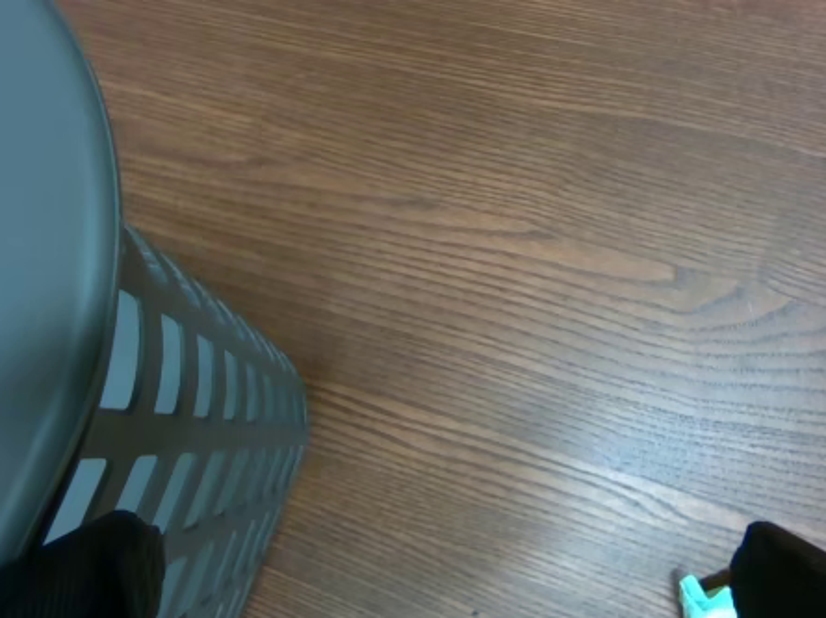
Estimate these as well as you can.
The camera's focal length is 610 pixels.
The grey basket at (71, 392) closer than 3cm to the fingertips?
no
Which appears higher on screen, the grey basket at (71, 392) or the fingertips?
the grey basket at (71, 392)
